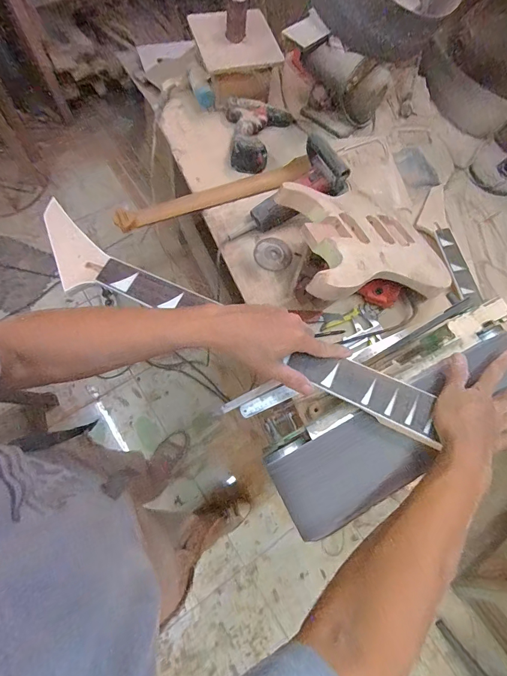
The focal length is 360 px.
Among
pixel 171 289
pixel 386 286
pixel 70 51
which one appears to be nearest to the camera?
pixel 171 289

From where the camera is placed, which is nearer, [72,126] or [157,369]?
[157,369]

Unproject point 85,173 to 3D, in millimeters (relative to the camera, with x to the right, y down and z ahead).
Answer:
(-808, -794, 1724)

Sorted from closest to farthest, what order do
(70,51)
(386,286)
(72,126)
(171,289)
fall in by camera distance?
(171,289) → (386,286) → (70,51) → (72,126)

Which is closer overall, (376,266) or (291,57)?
(376,266)

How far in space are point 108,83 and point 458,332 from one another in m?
1.903

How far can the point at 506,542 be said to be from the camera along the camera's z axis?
1330 millimetres

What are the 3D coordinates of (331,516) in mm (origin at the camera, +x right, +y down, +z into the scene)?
(93, 213, 426)

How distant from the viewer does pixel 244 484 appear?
1322 mm

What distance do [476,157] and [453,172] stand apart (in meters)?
0.068

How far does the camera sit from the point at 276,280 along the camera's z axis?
82.4cm

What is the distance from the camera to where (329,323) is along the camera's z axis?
0.792m

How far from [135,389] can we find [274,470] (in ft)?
3.591

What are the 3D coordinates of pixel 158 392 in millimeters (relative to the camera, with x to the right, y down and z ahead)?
(-374, 213, 1406)

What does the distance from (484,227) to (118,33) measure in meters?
1.832

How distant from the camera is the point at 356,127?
98.9 cm

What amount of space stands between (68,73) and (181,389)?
1518 millimetres

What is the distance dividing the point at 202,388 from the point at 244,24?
1123 millimetres

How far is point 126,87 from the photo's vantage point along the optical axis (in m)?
1.662

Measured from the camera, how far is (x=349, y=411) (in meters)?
0.472

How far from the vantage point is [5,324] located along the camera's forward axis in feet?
1.142

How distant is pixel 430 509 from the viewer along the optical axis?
349mm
